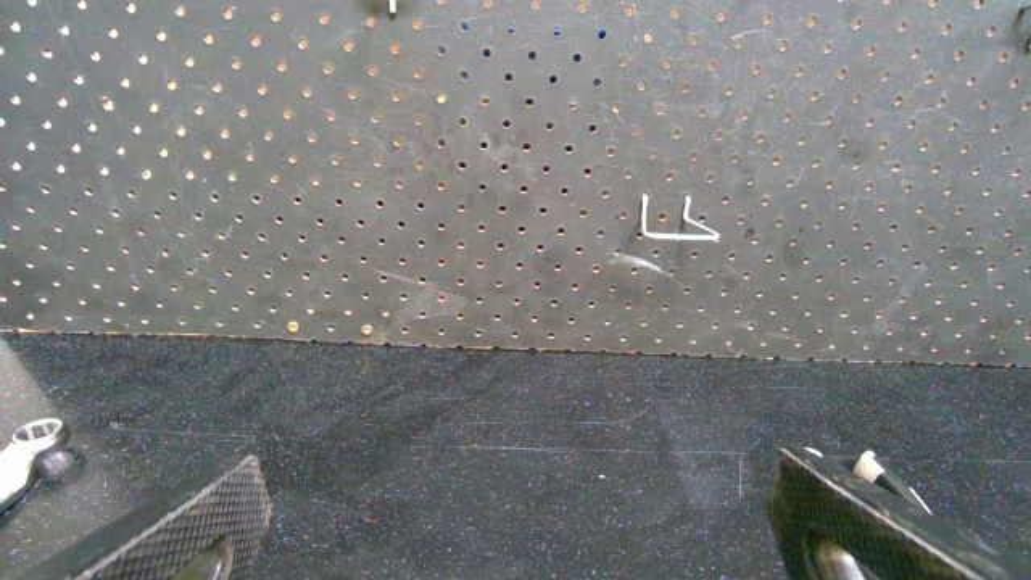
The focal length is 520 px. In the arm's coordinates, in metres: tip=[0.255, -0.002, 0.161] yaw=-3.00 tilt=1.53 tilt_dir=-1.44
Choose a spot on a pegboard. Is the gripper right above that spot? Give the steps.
Pegboard: at (334, 169)
Going straight down, the gripper lands: below the image
Error right in the image: about -0.119 m
Error up in the image: about 0.243 m
Image right, in the arm's axes = (cos(yaw), sin(yaw)) = (cos(-3.00), sin(-3.00)) = (-0.990, -0.141)
Image up, in the arm's axes = (-sin(yaw), cos(yaw)) = (0.141, -0.990)
Move = error right * image right + error up * image up = -0.119 * (-0.990, -0.141) + 0.243 * (0.141, -0.990) = (0.152, -0.224) m
Goal = tip + move = (0.255, -0.002) + (0.152, -0.224) = (0.407, -0.226) m
Length of the move = sqrt(0.152^2 + (-0.224)^2) = 0.271 m
Lined up (within 0.02 m)? 0.271 >= 0.02, so no
